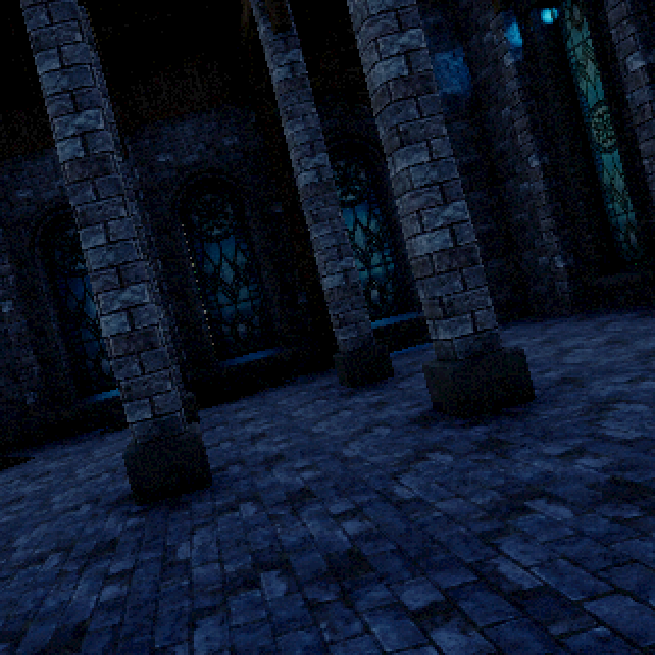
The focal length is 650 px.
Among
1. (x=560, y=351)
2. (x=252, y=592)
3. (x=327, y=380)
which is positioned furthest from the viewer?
(x=327, y=380)

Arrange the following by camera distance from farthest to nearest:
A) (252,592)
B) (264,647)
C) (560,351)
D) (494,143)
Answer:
(494,143)
(560,351)
(252,592)
(264,647)

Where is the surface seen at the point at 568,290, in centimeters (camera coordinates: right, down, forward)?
(433, -67, 1322)

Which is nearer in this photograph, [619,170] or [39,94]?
[619,170]

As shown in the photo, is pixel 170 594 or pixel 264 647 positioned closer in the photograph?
pixel 264 647

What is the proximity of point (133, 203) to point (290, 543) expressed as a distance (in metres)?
7.09

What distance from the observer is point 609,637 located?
7.85ft

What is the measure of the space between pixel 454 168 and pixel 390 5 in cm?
160

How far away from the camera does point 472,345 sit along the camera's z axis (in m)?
6.35

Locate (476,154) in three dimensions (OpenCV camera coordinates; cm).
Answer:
(299, -365, 1471)

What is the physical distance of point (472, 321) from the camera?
636cm

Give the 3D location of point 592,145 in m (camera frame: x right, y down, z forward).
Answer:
(4.41, -3.12, 12.37)

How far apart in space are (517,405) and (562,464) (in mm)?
2004

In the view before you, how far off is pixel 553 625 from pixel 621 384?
4.15 m

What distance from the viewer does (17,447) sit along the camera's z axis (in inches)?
494

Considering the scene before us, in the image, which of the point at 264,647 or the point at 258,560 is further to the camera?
the point at 258,560

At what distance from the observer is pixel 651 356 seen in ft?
23.9

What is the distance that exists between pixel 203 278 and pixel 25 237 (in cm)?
380

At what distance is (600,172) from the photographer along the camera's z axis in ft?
40.5

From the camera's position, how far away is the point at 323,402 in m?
9.28

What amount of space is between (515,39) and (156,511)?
37.4ft

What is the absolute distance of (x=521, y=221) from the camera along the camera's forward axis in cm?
1428

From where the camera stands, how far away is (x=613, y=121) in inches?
441
